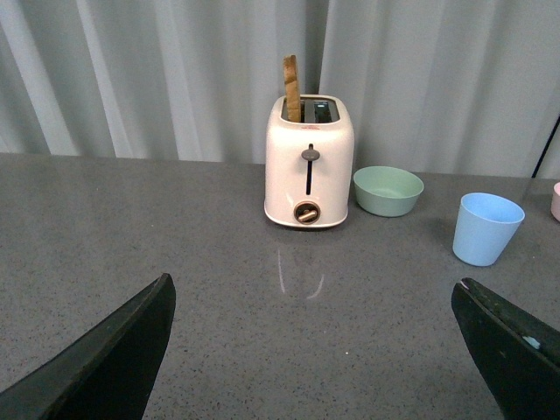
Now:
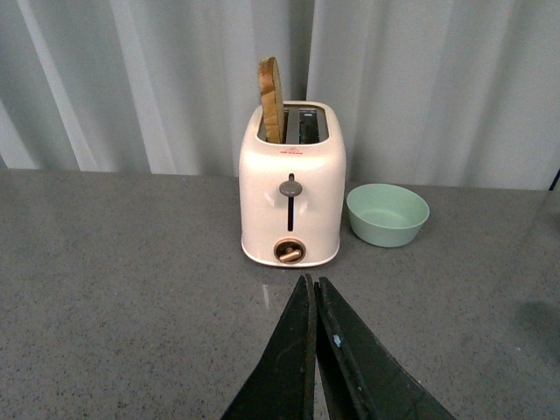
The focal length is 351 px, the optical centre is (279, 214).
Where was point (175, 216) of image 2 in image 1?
[204, 192]
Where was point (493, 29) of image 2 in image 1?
[477, 36]
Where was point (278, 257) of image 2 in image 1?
[297, 218]
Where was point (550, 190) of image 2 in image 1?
[532, 177]
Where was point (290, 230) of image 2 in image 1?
[307, 194]
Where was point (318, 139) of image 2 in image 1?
[331, 121]
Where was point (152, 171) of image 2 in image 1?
[180, 158]
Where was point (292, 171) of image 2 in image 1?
[311, 142]
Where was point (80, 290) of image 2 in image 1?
[131, 244]
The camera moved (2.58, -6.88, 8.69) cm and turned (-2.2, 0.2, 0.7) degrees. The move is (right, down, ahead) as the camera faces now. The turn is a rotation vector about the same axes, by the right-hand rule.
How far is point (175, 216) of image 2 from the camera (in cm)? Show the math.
Match in image 1: (204, 192)
Lens distortion: small
With the camera's turn undone = (204, 192) rotated by (2.2, -0.2, -0.7) degrees = (202, 179)
Parallax in y = 179 − 216 = -37 px
Pixels from centre = 179 − 214 = -35 px
Depth = (focal length × move down − pixels from centre × move ahead) / parallax = (351 × (-6.88) − (-35) × 8.69) / (-37) = (-2414.88 − (-304.15)) / (-37) = -2110.73 / (-37) = 57.0 cm
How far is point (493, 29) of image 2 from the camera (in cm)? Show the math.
Match in image 1: (477, 36)
Lens distortion: small
With the camera's turn undone = (477, 36) rotated by (2.2, -0.2, -0.7) degrees = (477, 17)
Parallax in x = 477 − 493 = -16 px
Pixels from centre = 477 − 279 = 198 px
Depth = (focal length × move right − pixels from centre × move ahead) / parallax = (351 × 2.58 − 198 × 8.69) / (-16) = (905.58 − 1720.62) / (-16) = -815.04 / (-16) = 50.9 cm
